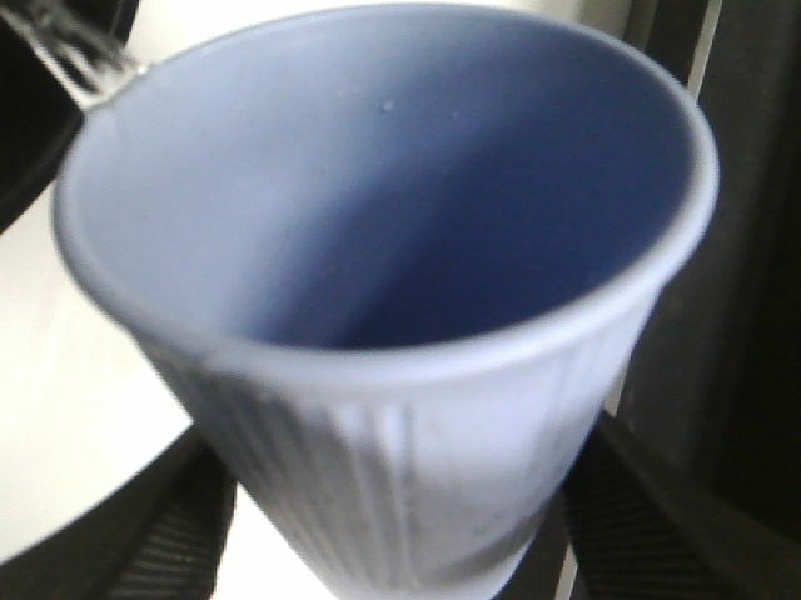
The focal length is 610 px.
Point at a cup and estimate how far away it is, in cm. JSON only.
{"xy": [388, 234], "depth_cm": 13.3}
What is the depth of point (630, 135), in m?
0.089
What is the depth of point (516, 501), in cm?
8.7
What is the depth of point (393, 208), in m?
0.129
